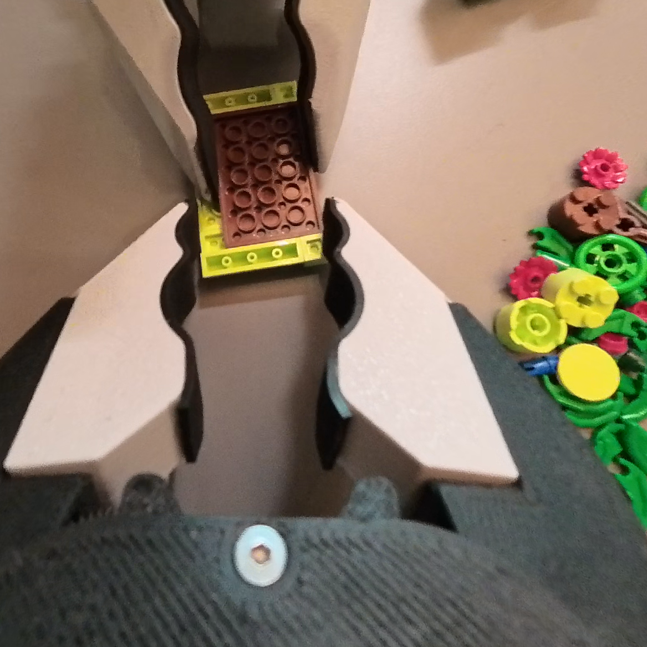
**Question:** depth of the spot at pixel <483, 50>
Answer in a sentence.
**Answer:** Seen from the camera, the spot at pixel <483, 50> lies at a depth of 16.4 cm.

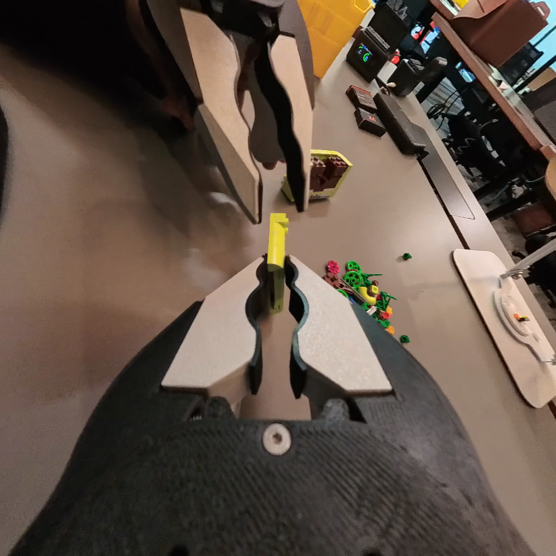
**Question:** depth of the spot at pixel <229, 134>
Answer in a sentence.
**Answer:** Seen from the camera, the spot at pixel <229, 134> lies at a depth of 12.3 cm.

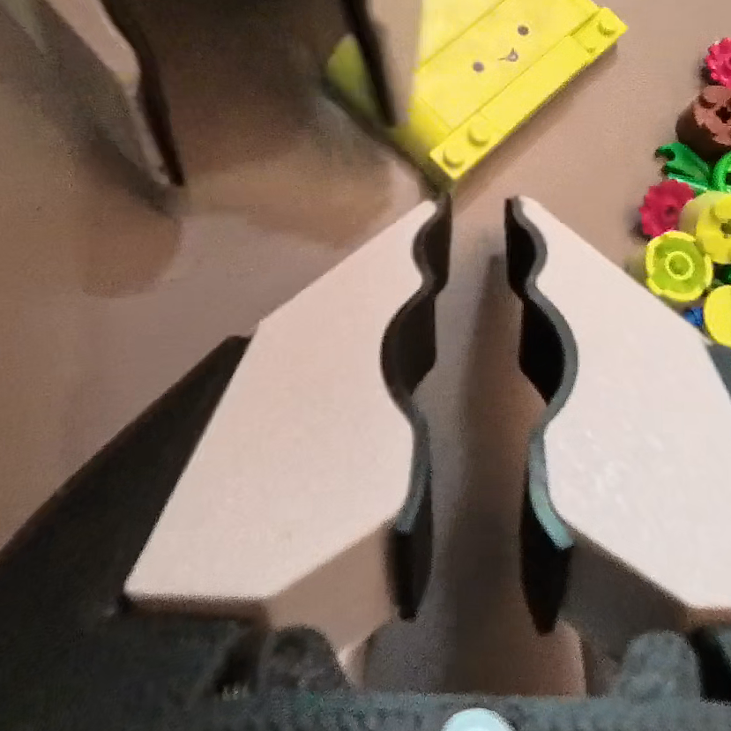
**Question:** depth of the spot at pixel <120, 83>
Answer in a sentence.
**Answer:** Seen from the camera, the spot at pixel <120, 83> lies at a depth of 12.3 cm.

